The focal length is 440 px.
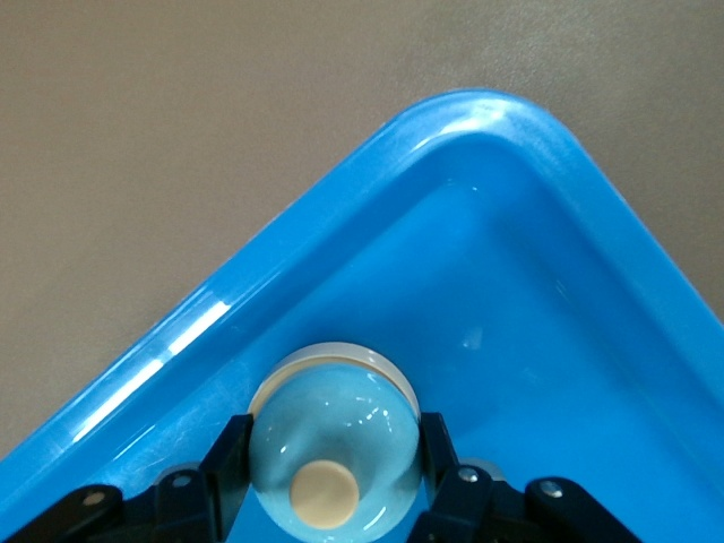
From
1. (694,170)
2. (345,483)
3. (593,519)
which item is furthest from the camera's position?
(694,170)

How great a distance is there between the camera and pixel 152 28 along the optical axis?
6.23 inches

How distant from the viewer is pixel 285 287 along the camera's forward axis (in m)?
0.142

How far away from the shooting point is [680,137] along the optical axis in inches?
6.00

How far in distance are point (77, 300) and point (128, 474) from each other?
0.073 metres

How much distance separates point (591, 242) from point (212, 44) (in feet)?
0.480

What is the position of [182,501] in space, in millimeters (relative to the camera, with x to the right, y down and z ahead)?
(-43, 55, 103)

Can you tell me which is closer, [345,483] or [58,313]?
[345,483]

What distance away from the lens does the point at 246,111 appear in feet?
0.524

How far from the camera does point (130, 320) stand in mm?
170

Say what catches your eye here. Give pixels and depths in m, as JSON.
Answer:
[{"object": "blue bell", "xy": [332, 441], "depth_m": 0.127}]

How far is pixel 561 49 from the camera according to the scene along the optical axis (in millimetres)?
152

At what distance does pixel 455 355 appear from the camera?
0.162m

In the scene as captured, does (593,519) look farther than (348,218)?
No

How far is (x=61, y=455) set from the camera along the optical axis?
0.460 ft

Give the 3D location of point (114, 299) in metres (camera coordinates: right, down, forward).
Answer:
(-0.097, 0.010, 0.170)

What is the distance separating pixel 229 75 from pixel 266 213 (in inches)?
2.04

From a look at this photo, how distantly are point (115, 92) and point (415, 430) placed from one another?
16.1 cm
